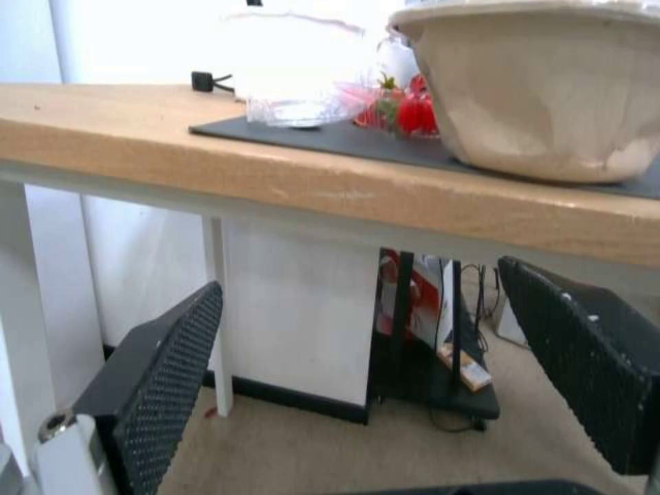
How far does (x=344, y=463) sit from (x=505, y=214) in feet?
2.845

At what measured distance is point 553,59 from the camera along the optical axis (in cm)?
15.7

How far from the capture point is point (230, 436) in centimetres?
94.9

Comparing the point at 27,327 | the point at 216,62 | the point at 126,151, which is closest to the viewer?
the point at 126,151

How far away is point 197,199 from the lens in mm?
212

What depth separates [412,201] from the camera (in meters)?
0.180

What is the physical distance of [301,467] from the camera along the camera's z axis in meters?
0.893

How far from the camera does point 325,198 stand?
0.614ft

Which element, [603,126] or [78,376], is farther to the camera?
[78,376]

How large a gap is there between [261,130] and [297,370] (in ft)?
2.750

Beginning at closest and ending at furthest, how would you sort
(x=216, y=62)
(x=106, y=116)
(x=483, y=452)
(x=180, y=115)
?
(x=106, y=116) → (x=180, y=115) → (x=216, y=62) → (x=483, y=452)

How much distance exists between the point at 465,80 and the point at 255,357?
0.944 meters

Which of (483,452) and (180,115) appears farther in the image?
(483,452)

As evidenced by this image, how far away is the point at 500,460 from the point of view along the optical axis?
97.3 cm

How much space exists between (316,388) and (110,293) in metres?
0.685

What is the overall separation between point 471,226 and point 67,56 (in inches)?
42.71

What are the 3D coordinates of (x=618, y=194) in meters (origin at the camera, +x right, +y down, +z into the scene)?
(0.159, -0.026, 0.186)

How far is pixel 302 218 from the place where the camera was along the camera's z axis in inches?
8.05

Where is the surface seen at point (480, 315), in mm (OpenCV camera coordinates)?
(637, 193, 1445)

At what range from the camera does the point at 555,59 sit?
15.6 centimetres

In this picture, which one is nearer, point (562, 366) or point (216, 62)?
point (562, 366)

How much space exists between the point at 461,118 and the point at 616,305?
0.131 metres

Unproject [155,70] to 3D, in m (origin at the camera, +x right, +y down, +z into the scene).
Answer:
(-0.447, -0.349, 0.830)
